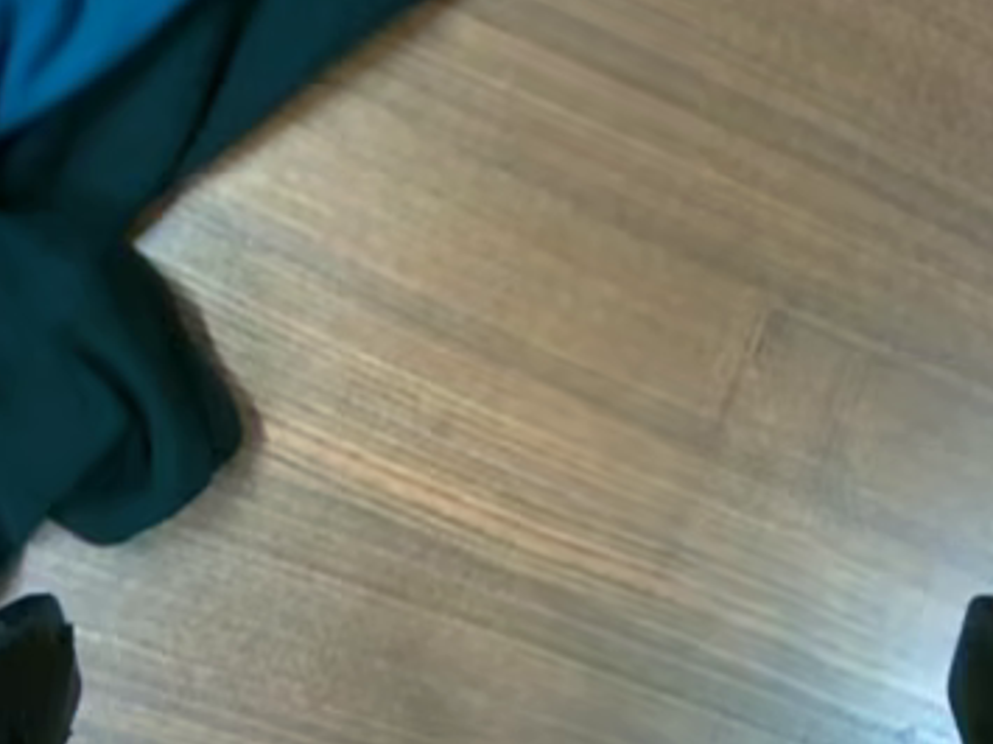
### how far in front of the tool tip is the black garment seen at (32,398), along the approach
Roughly 0.094 m.

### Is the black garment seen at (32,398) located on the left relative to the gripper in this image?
yes

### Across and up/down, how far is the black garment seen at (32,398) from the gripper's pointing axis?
0.103 m to the left, 0.027 m down.

